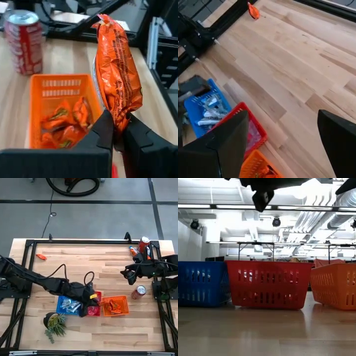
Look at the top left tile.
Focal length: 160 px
(1) Q: distance between the orange candy packet at (117, 64) and the orange basket at (62, 81)?
Solution: I get 24.2 centimetres.
(2) The spot at pixel (39, 139) or the orange basket at (62, 81): which one is farther away from the camera?
Solution: The orange basket at (62, 81), I'd say.
(3) Let me know the depth of the orange candy packet at (117, 64).
Solution: About 9.1 centimetres from the camera.
(4) What's the range from the camera to the spot at pixel (55, 92)?
Solution: Roughly 33.4 centimetres from the viewpoint.
(5) If you measured from the camera, how much farther would the spot at pixel (65, 77) be than the spot at pixel (105, 56)?
Solution: Approximately 22.4 centimetres.
